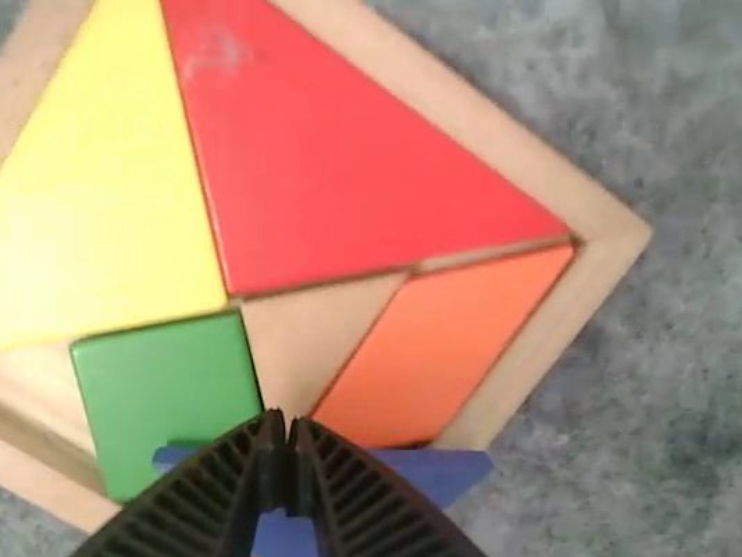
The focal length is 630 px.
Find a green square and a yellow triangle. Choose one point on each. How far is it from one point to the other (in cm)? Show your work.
Green square: pixel (157, 385), depth ≈ 13.1 cm
Yellow triangle: pixel (89, 239), depth ≈ 12.4 cm
Gap in the image plane ≈ 3.1 cm
Depth gap = 13.1 − 12.4 = 0.7 cm
Straight-line distance = √(gap in the image plane² + depth gap²) = √(3.1² + 0.7²) = 3.2 cm
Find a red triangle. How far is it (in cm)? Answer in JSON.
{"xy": [332, 184], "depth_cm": 12.2}
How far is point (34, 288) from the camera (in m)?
0.126
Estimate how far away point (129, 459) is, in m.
0.135
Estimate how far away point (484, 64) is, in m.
0.126
